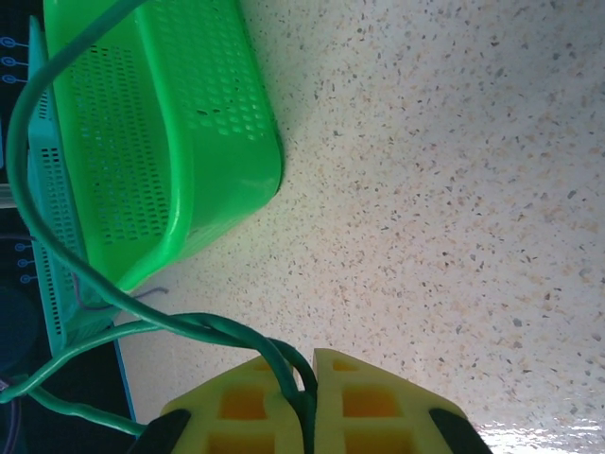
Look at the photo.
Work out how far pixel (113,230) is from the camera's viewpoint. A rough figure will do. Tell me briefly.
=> That's 15 inches.
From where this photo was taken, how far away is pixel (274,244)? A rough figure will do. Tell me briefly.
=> About 12 inches.
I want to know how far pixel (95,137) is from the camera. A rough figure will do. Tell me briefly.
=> Roughly 16 inches from the viewpoint.
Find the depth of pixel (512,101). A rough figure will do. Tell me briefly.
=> Depth: 6 inches.
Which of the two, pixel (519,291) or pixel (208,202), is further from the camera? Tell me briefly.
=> That would be pixel (208,202).
